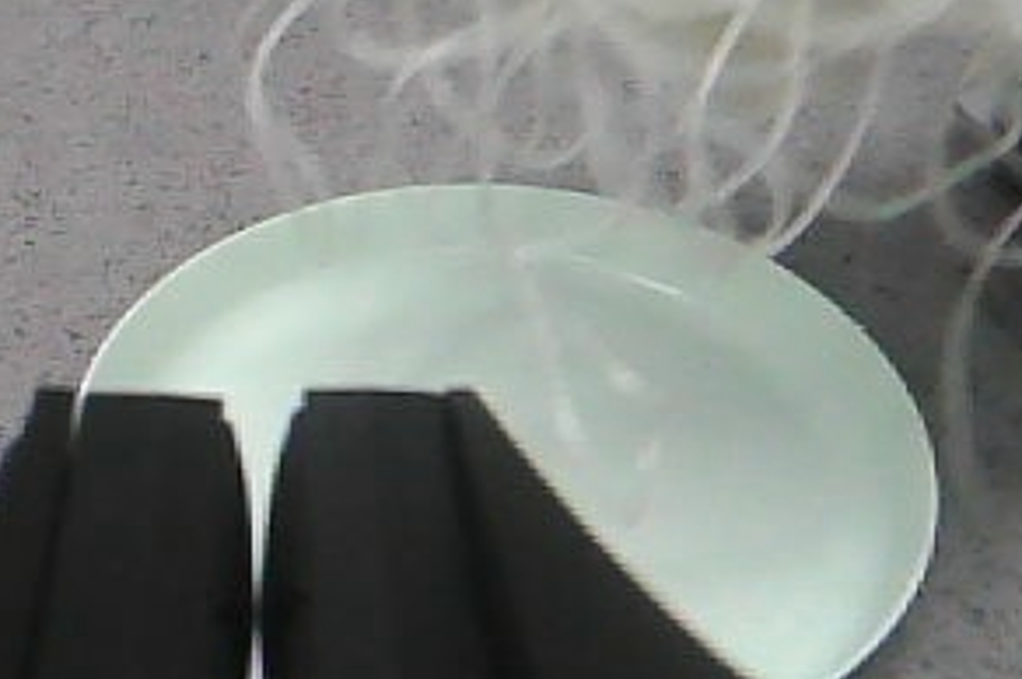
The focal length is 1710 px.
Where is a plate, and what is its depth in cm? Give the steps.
Pixel: (708, 414)
Edge pixels: (147, 292), (934, 521)
Size in pixels = √((934 − 147)² + (521 − 292)²) = 820 px
Real size ≈ 18.2 cm
Distance = focal length × real size / size in pixels = 1710 × 18.2 / 820 = 38.0 cm
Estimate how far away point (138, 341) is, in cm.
40.7
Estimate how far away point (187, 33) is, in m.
0.58
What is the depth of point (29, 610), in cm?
8.8
